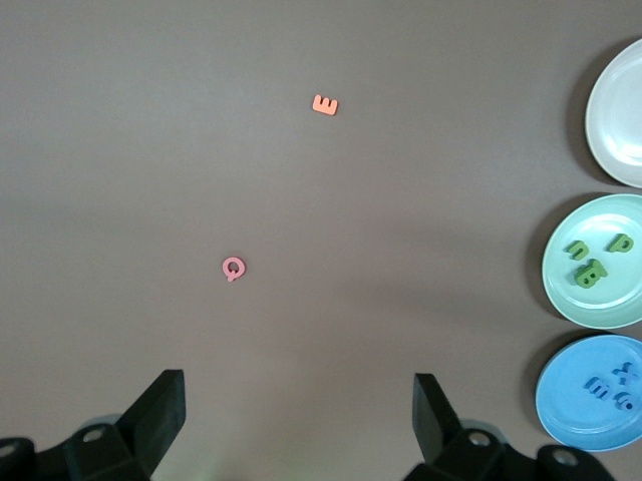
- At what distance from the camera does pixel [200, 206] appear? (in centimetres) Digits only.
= 57.4
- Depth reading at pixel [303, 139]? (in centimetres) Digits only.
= 55.1
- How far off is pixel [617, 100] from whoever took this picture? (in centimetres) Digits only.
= 52.5
